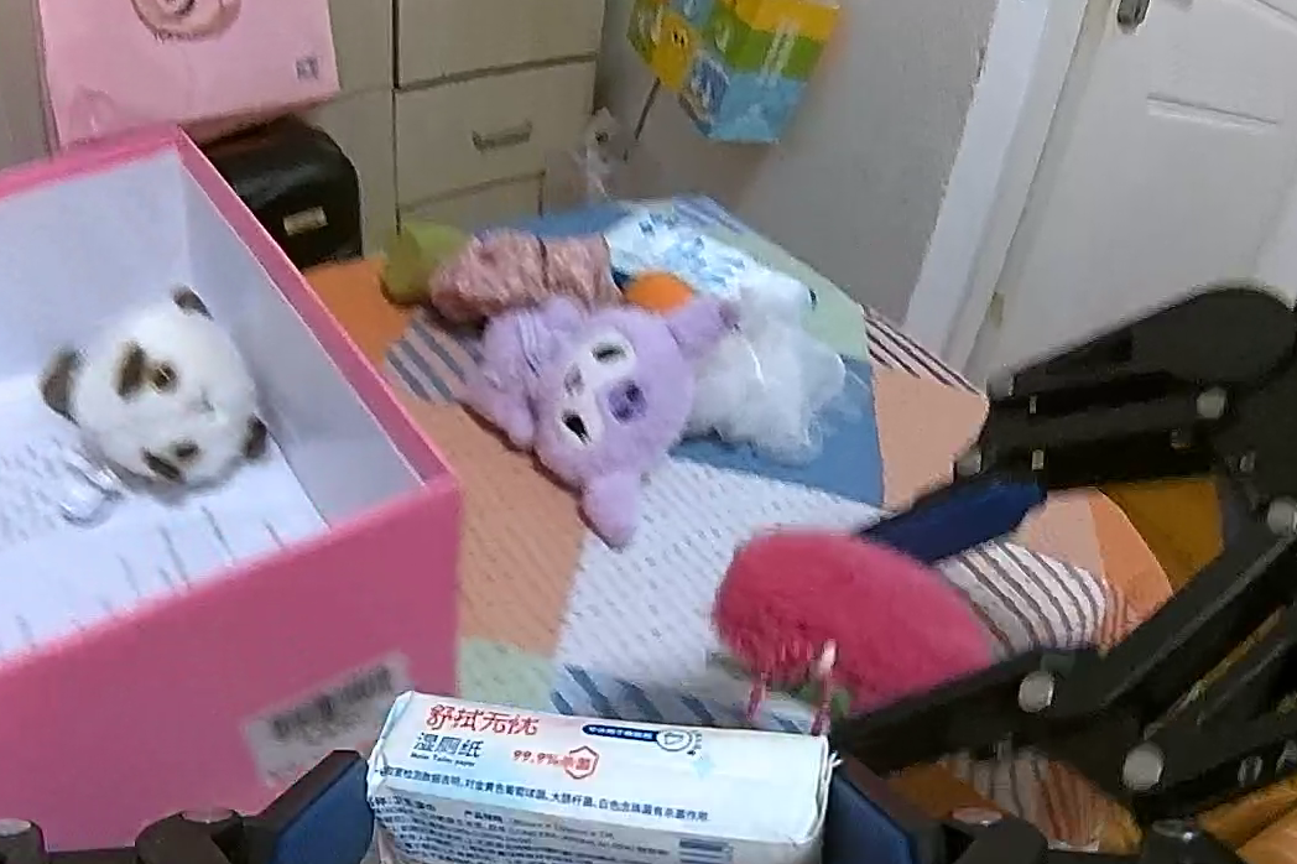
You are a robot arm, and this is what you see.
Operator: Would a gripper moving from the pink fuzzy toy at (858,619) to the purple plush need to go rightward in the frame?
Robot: no
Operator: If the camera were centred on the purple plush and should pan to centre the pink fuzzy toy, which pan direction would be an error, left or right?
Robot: left
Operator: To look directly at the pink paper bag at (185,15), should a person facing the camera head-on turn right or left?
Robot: right
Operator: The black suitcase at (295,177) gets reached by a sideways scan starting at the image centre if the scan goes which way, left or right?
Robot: left
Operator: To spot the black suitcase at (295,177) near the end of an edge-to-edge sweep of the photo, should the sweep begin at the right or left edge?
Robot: right
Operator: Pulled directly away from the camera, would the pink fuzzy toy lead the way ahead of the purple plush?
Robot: no
